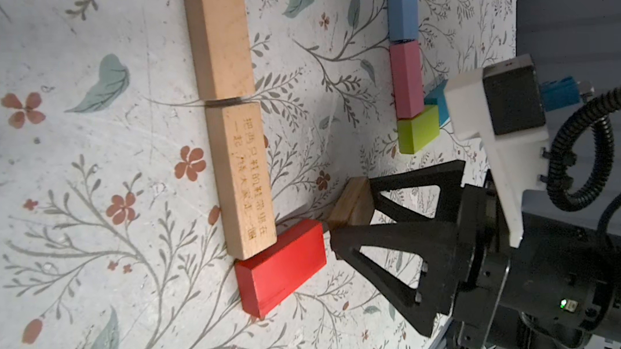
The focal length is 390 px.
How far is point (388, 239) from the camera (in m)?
0.223
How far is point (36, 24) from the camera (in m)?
0.136
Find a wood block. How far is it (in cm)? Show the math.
Location: (237, 150)
Edges: (231, 105), (251, 256)
Span in pixels = √((251 - 231)² + (256 - 105)²) = 152 px
True span ≈ 7.4 cm
Distance = focal length · true span / span in pixels = 390 · 7.4 / 152 = 19.0 cm
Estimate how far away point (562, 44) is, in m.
0.684
